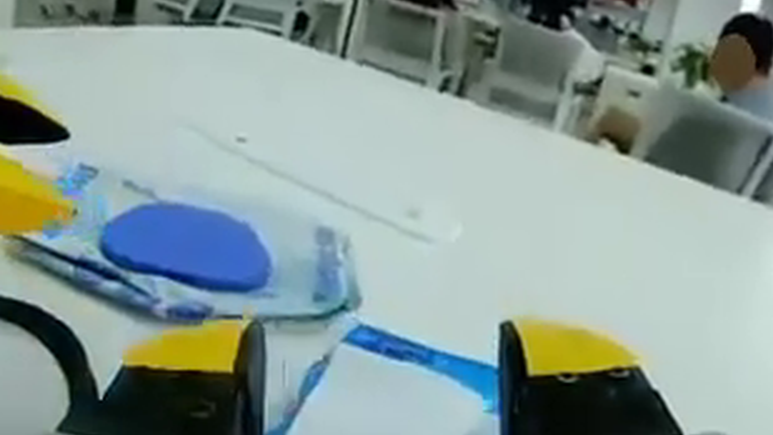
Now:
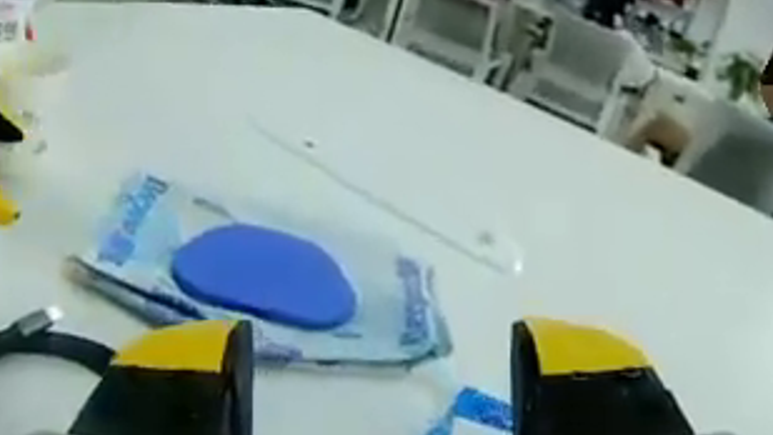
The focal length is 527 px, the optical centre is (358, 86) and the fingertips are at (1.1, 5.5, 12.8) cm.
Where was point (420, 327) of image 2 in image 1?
[332, 285]
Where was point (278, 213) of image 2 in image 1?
[202, 193]
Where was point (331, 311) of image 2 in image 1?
[248, 273]
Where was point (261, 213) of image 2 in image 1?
[185, 193]
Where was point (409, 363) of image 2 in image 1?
[321, 318]
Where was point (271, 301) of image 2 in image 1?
[192, 267]
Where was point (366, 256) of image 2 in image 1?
[285, 227]
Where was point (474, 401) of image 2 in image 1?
[367, 335]
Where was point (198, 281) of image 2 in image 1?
[125, 251]
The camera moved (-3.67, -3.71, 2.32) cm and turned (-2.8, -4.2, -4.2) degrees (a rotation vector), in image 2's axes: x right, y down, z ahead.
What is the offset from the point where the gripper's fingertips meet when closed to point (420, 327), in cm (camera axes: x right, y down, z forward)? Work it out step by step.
Same point in image 1: (332, 285)
Lens distortion: too large to triangulate
Estimated depth ≈ 28.3 cm
Right of the camera ≈ 3.6 cm
Down from the camera ≈ 14.1 cm
Offset = (right, down, depth) - fingertips = (3.6, 14.1, 28.3) - (1.1, 5.5, 12.8) = (2.5, 8.6, 15.5) cm
Between the fingers? no
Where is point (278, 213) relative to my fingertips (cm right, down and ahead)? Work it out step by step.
Same point in image 1: (202, 193)
Lens distortion: small
Without the rotation = (202, 193) rotated by (2.8, 4.2, 4.2) degrees = (238, 155)
Disparity in y = 155 - 213 = -58 px
Pixels from centre = 155 - 86 = 69 px
Depth = (focal length * move down - pixels from centre * move ahead) / disparity = (527 * (-3.71) - 69 * 2.32) / (-58) = (-1955.17 - 160.08) / (-58) = -2115.25 / (-58) = 36.5 cm
Right of the camera ≈ -5.7 cm
Down from the camera ≈ 9.1 cm
Offset = (right, down, depth) - fingertips = (-5.7, 9.1, 36.5) - (1.1, 5.5, 12.8) = (-6.8, 3.6, 23.7) cm
Between the fingers? no
